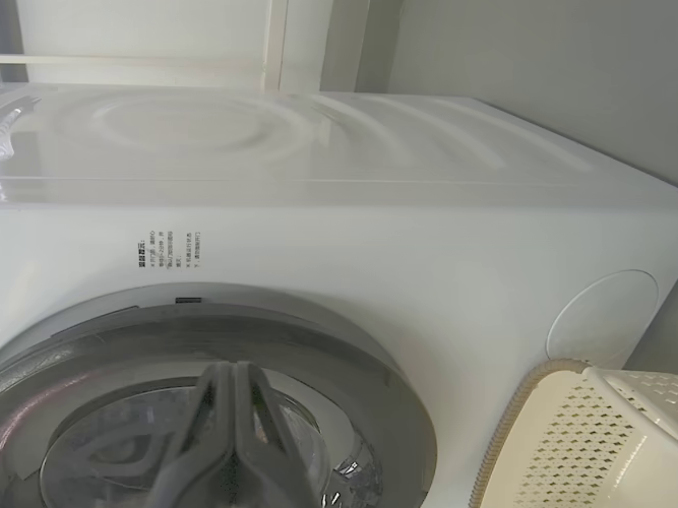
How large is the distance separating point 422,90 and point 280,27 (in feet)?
1.249

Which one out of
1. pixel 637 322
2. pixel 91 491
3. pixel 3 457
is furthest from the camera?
pixel 637 322

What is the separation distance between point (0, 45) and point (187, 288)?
3.598ft

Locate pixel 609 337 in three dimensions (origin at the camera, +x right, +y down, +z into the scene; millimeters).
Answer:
(253, 83, 538)

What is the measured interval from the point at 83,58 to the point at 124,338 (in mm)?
1039

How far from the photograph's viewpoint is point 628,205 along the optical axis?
48.2 centimetres

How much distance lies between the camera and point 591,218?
467 mm

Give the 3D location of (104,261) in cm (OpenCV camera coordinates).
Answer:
(-17.3, 0.2, 34.9)

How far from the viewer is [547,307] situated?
49.8 cm

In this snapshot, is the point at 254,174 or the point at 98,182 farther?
the point at 254,174

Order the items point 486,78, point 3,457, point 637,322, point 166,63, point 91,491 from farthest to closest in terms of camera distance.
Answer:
point 166,63, point 486,78, point 637,322, point 91,491, point 3,457

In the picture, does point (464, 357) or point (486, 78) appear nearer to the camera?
point (464, 357)

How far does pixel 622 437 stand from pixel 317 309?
1.251ft

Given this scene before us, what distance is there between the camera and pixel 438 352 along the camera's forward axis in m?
0.486

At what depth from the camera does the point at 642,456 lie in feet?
1.861

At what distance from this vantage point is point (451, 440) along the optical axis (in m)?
0.552

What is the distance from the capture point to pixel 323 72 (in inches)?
52.36

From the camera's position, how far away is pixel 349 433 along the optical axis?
0.453 meters

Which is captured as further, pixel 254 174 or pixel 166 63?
pixel 166 63

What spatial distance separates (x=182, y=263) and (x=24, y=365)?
14.0 cm

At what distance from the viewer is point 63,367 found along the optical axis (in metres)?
0.327

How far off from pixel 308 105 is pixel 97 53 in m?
0.702

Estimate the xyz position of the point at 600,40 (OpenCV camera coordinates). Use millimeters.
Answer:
(282, -234, 670)
